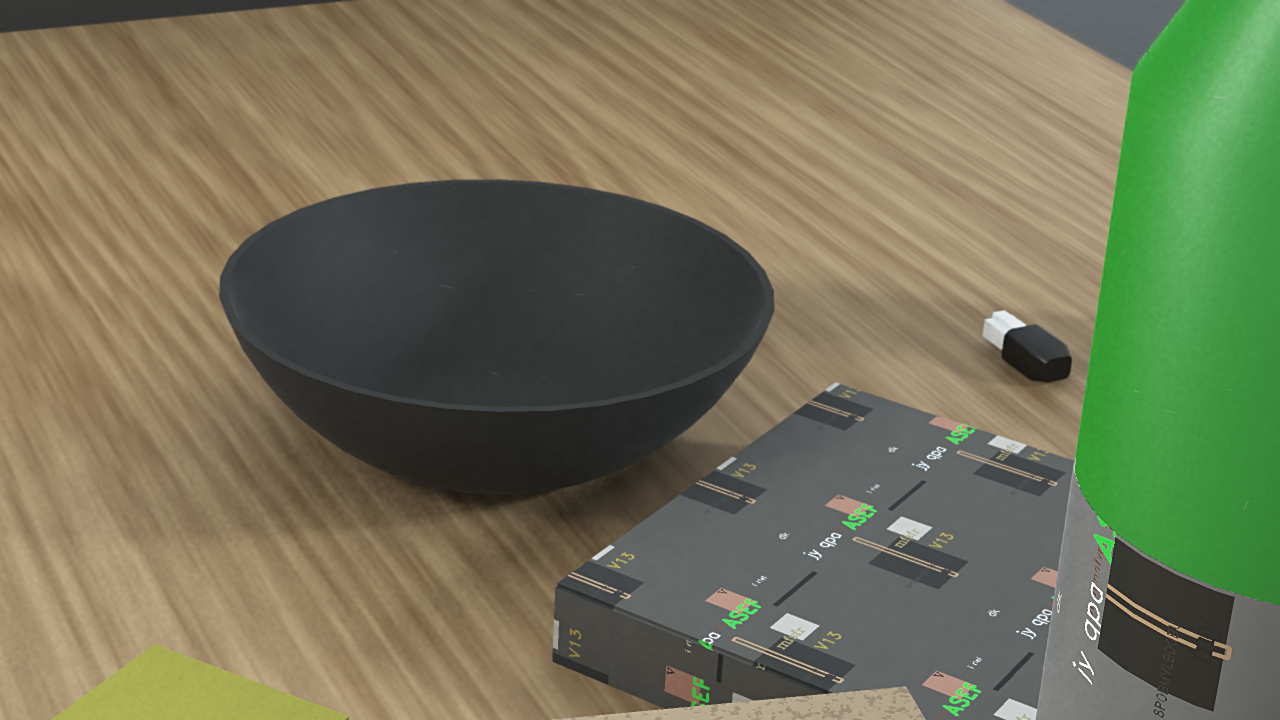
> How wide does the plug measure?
0.7 inches.
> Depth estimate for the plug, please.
33.0 inches.
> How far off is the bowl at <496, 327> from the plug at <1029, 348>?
7.3 inches.
